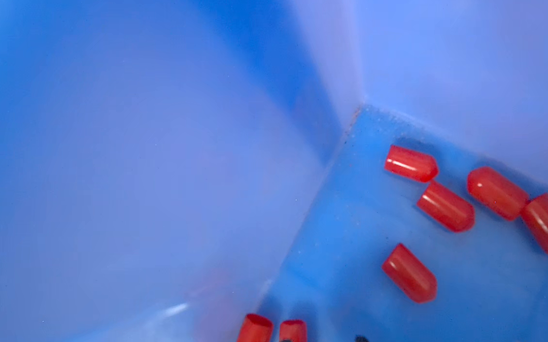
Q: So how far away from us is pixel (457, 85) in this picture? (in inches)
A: Estimated at 3.4 in.
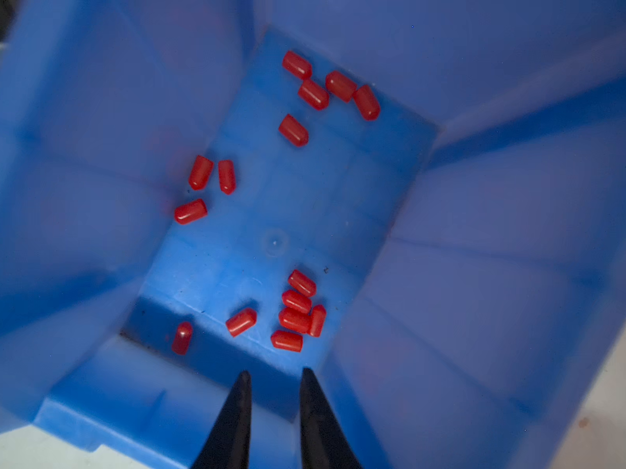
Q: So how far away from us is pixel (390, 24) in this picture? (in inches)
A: Estimated at 4.8 in.
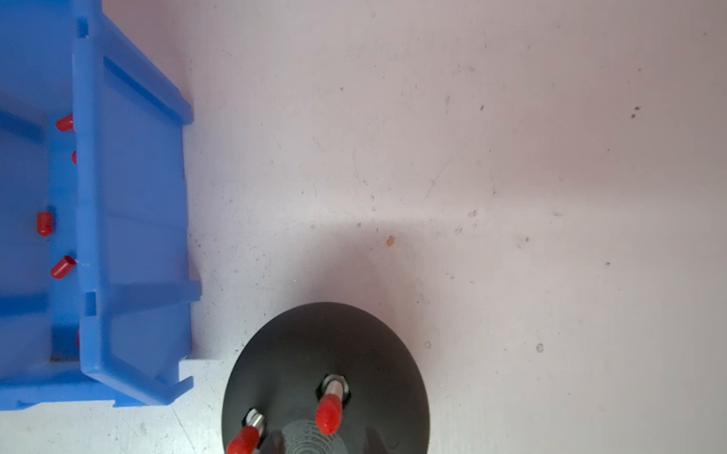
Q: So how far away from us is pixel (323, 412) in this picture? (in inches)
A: Estimated at 5.3 in.
